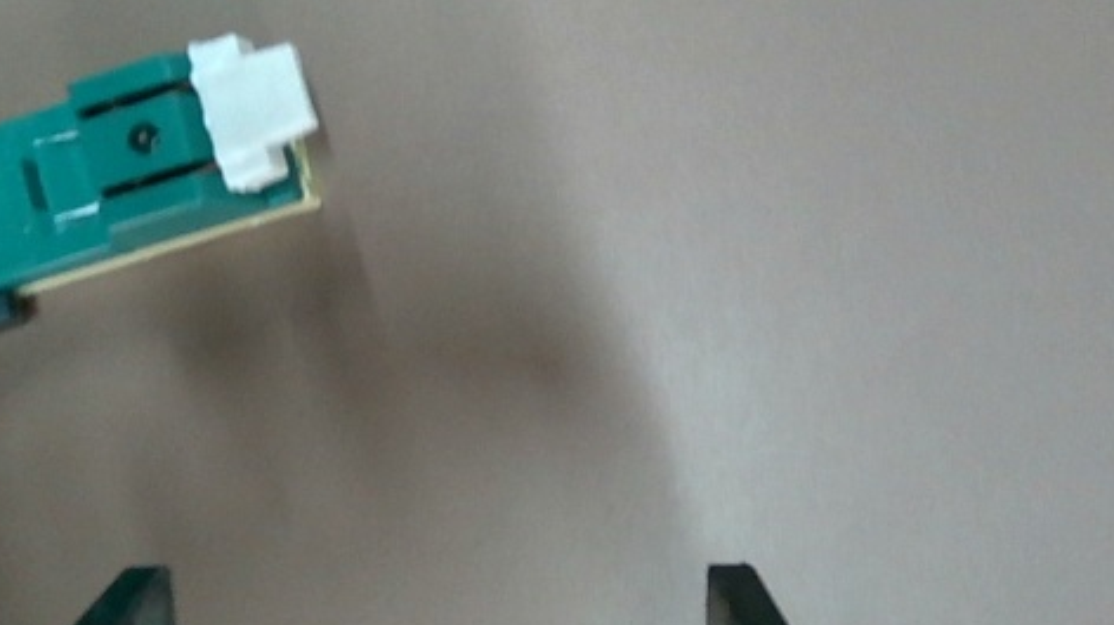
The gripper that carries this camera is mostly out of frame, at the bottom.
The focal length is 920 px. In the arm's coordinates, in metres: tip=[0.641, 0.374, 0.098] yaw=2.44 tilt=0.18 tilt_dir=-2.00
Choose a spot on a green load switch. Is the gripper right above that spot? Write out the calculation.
Green load switch: pixel (90, 185)
Going straight down, the gripper lands at: (475, 485)
Offset right in the picture ≈ -0.100 m
Offset up in the picture ≈ 0.087 m
Picture right, in the arm's axes = (cos(yaw), sin(yaw)) = (cos(2.44), sin(2.44)) = (-0.764, 0.645)
Picture up, in the arm's axes = (-sin(yaw), cos(yaw)) = (-0.645, -0.764)
Move = offset right · picture right + offset up · picture up = -0.100 · (-0.764, 0.645) + 0.087 · (-0.645, -0.764) = (0.020, -0.131) m
Target = tip + move = (0.641, 0.374) + (0.020, -0.131) = (0.661, 0.243) m
Distance to move = √(0.020² + (-0.131)²) = 0.133 m
Lined up (within 0.02 m)? 0.133 ≥ 0.02, so no
